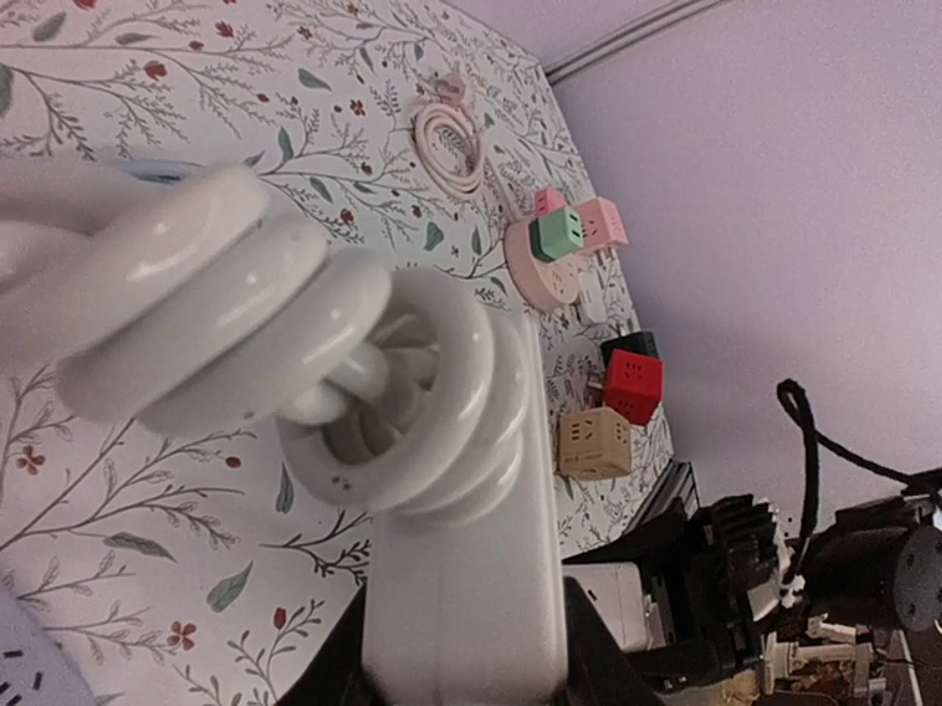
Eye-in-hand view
**Question:** Swinging the camera to the right, is the red cube socket lost from view earlier or later than the middle of the current shot?
**Answer:** Later.

**Question:** If the image is read out row by row starting from the top, is the red cube socket reached after the pink cube located at [599, 216]?
**Answer:** Yes.

**Question:** Which side edge of the image, right or left, would the red cube socket reach if pushed sideways along the longest route out?
**Answer:** Left.

